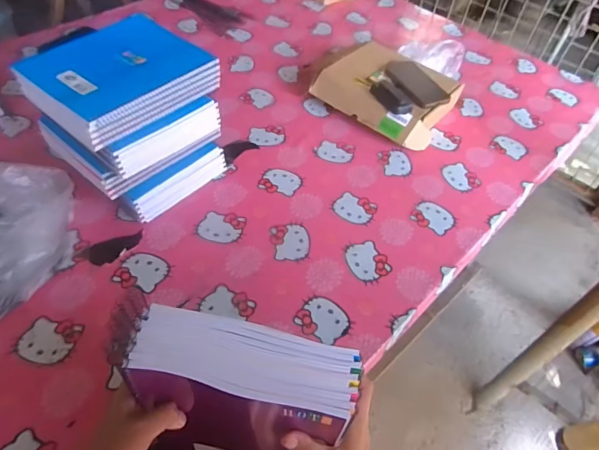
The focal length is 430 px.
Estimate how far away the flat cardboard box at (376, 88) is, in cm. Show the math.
Edge pixels: (323, 60), (440, 119)
Actual size ≈ 32.0 cm
Size in pixels = √((440 - 323)² + (119 - 60)²) = 131 px
Distance = focal length · actual size / size in pixels = 430 · 32.0 / 131 = 105.0 cm
